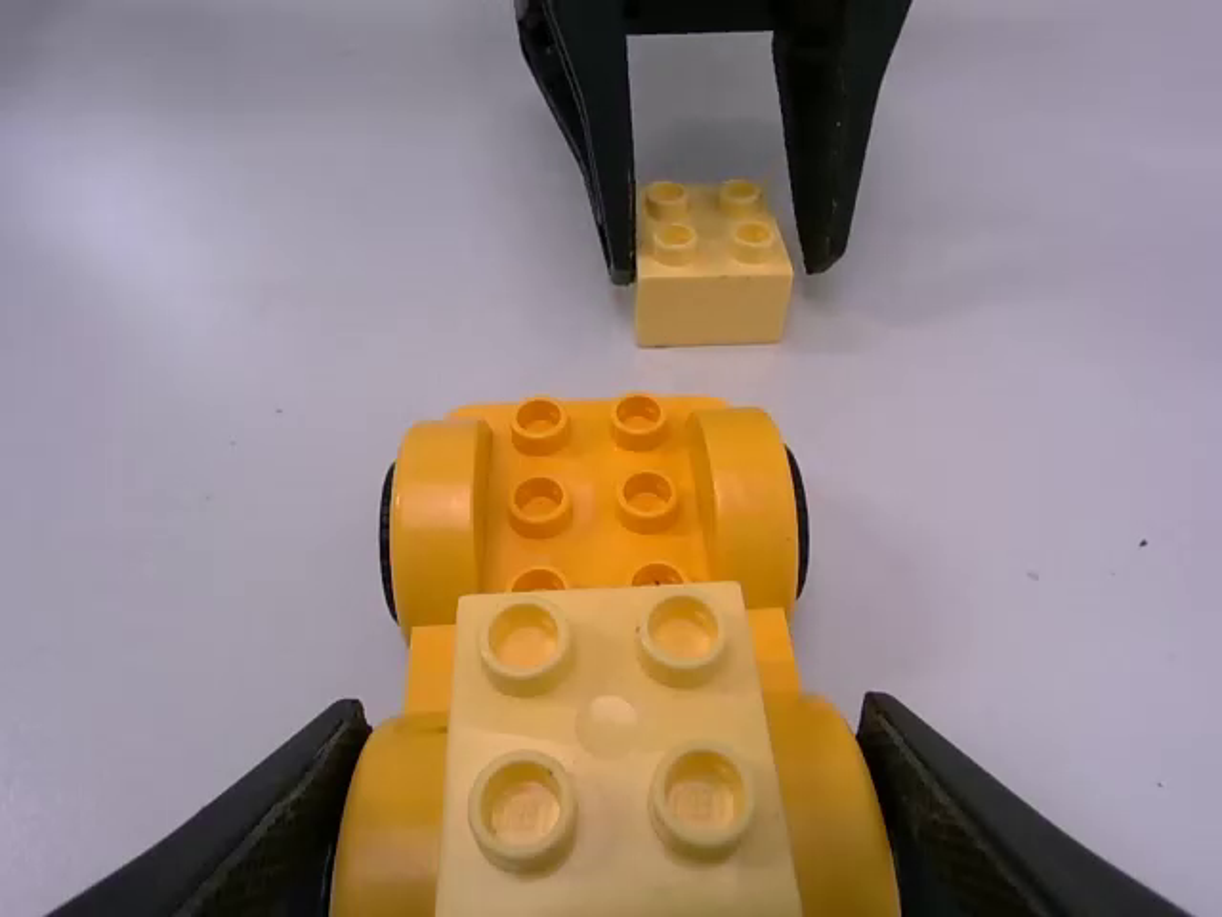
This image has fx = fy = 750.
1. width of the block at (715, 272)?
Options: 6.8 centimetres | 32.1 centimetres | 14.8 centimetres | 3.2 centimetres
3.2 centimetres
